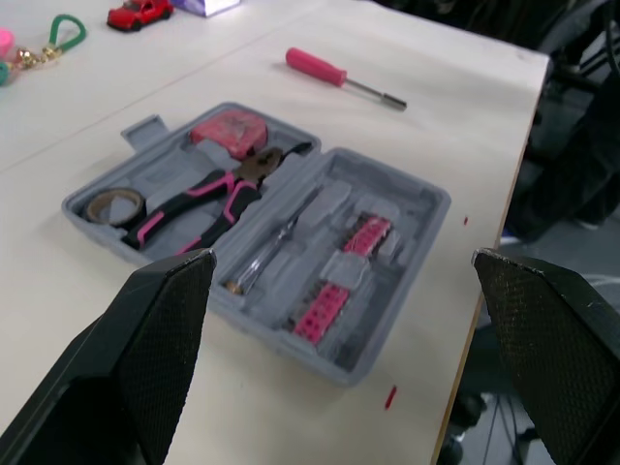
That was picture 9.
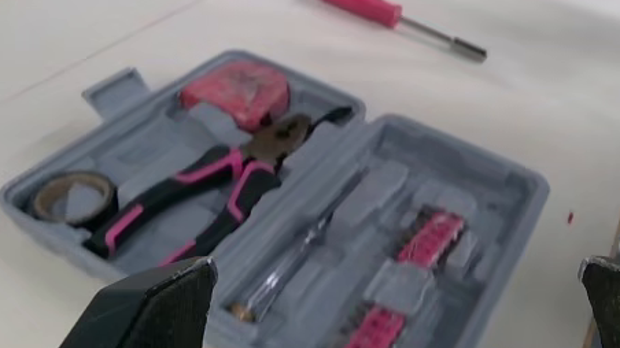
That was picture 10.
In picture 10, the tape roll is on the left.
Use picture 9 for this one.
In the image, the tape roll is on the left.
